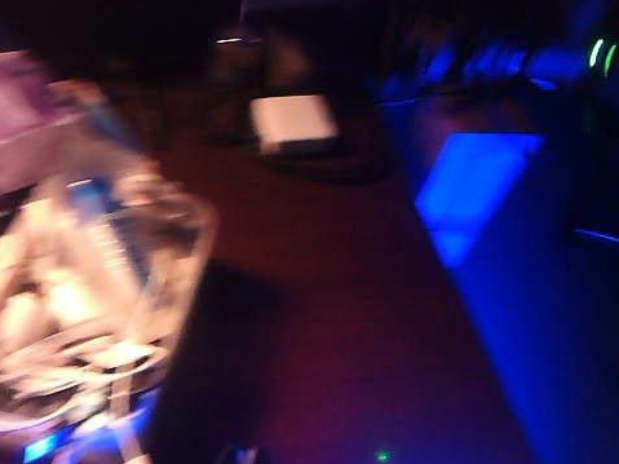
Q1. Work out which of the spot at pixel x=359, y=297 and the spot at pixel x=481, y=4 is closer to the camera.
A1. The spot at pixel x=481, y=4

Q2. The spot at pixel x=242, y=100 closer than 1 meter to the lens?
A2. Yes

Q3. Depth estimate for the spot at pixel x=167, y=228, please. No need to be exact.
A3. Roughly 0.51 meters

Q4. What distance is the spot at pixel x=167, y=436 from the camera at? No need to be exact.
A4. Roughly 0.48 meters

